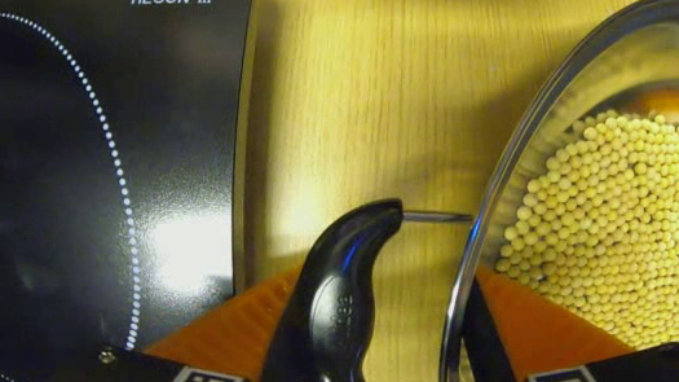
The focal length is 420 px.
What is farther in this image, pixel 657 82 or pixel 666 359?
pixel 657 82

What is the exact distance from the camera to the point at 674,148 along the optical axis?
0.176 m

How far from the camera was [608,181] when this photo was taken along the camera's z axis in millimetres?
177

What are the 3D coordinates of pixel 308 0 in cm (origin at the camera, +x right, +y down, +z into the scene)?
(-1.7, -10.1, 17.8)

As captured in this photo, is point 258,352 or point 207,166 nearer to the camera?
point 258,352

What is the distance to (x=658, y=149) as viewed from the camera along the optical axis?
17.6 centimetres

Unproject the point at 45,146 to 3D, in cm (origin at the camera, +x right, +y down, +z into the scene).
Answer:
(-11.8, -1.1, 13.5)

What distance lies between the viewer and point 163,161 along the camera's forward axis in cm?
13.7

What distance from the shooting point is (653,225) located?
0.177 meters

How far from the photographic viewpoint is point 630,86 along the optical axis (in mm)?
163

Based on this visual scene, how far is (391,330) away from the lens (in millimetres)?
187

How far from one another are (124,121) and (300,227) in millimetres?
87

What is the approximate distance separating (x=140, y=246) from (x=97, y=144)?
0.147 feet

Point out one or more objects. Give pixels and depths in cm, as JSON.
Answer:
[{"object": "black induction cooktop", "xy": [51, 167], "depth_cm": 13.6}]

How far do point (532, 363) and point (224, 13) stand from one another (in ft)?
0.525

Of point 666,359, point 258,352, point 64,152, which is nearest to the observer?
point 666,359

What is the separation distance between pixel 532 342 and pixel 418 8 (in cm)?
16.9

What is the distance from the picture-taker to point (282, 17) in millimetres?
178
